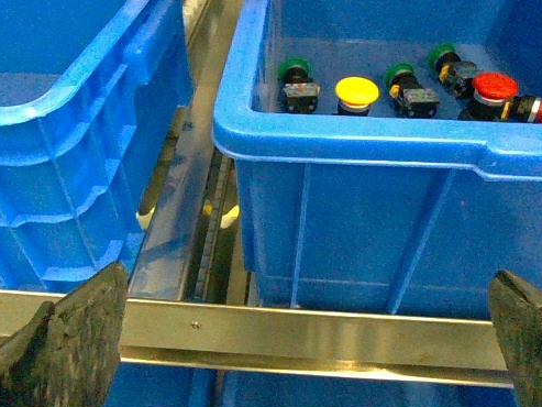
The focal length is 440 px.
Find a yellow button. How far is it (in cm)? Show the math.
Pixel: (356, 91)
Edge pixels: (335, 95), (379, 95)
Size in the image = 379 - 335 = 44 px
Actual size ~ 4.3 cm
Distance from the camera = focal length * actual size / size in the image = 440 * 4.3 / 44 = 43.0 cm
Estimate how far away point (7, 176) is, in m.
0.23
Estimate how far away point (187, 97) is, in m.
0.48
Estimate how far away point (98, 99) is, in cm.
26.2
